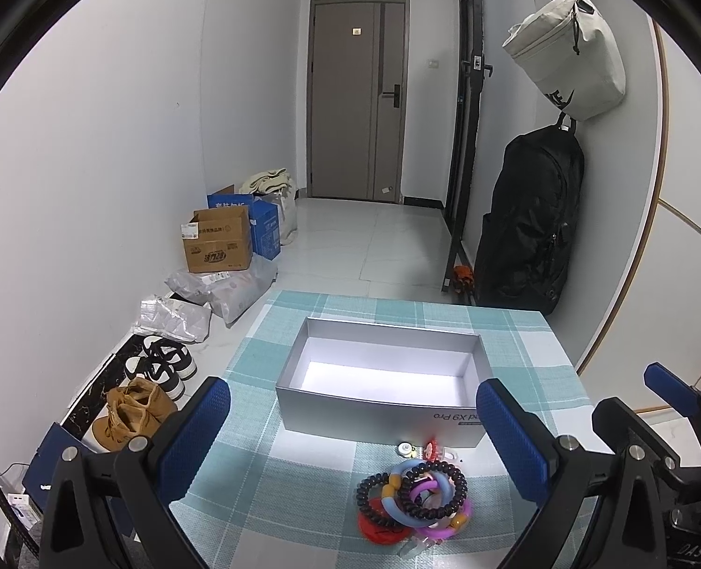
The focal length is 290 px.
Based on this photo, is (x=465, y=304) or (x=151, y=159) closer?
(x=151, y=159)

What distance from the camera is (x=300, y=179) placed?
2.494 metres

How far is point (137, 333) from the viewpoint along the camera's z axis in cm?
81.5

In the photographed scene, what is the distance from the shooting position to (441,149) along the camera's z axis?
85.71 inches

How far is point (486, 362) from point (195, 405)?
0.240 metres

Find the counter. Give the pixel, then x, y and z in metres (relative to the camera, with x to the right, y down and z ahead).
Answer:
(305, 535), at (-0.034, 0.183, 0.151)

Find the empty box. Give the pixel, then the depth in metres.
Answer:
(380,402), 0.202 metres

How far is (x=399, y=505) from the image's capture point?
14.8 centimetres

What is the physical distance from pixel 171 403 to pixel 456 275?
1.199m

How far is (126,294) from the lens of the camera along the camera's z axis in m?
0.779

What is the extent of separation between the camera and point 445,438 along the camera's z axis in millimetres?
216

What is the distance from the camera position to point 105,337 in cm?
67.7

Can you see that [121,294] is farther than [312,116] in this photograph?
No

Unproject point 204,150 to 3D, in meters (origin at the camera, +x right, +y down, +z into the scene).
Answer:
(-0.667, -0.625, 1.103)

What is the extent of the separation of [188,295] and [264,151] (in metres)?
1.177

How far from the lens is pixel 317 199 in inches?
100.30

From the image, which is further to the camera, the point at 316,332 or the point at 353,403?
the point at 316,332

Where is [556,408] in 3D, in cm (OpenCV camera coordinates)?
(23.5, 13.7, 24.5)

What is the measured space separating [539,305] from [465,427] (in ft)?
1.416
